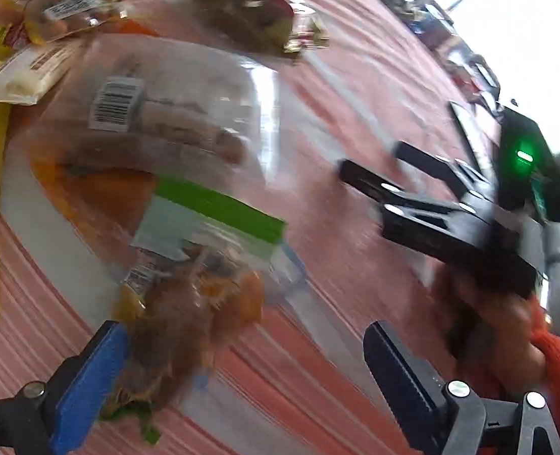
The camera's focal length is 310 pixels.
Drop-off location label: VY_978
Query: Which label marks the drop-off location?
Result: The drop-off location is labelled VY_978.
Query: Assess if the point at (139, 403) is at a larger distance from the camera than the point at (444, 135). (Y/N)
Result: N
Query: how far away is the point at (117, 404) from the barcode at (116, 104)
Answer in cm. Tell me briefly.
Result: Just about 13.9 centimetres.
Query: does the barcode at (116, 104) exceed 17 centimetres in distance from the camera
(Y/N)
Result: N
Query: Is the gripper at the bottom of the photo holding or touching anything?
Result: Its left finger overlaps a clear package with a green top edge and may be touching it, but the jaws are open and not gripping anything.
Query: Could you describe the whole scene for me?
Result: Several plastic-wrapped packages lie on a reddish surface with pale stripes, including one with a green top edge and another with a barcode label. Two gripper fingers reach in from the bottom of the view. On the right, a blurry black device with a small green light appears to be held by a hand, with an orange-red sleeve nearby.
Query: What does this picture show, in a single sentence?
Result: It shows a gripper's view of assorted plastic-wrapped packages on a striped reddish surface, with a blurry black gripper-like device on the right.
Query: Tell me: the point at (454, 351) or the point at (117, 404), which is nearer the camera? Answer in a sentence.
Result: That would be the point at (117, 404).
